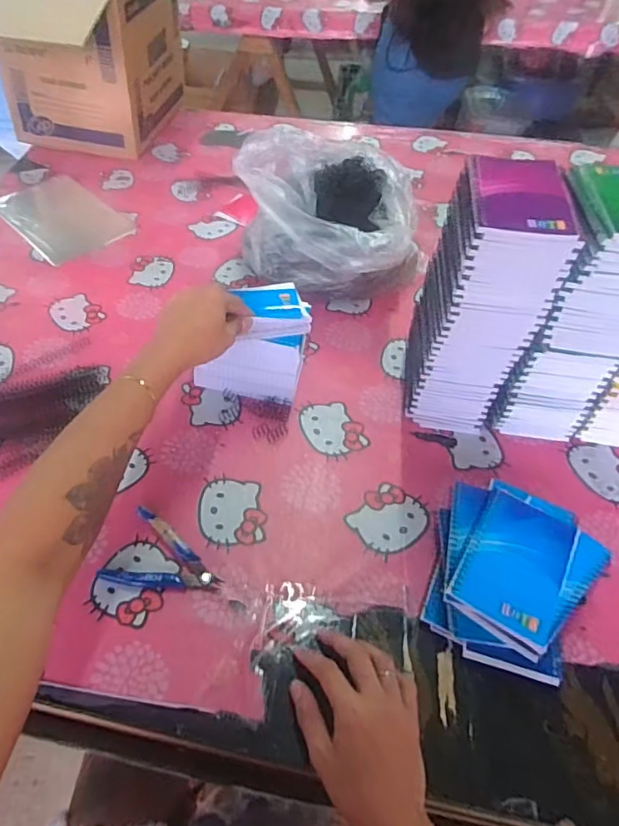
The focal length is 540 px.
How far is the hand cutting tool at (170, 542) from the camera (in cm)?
54.6
